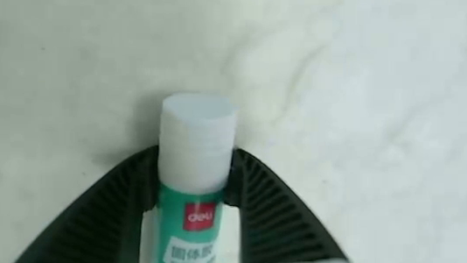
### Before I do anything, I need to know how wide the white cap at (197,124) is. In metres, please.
0.023 metres

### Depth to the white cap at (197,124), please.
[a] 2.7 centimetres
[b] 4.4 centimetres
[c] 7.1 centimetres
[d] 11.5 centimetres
[d] 11.5 centimetres

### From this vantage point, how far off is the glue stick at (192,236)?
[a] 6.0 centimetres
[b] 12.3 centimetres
[b] 12.3 centimetres

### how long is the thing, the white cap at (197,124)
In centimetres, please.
3.2 centimetres

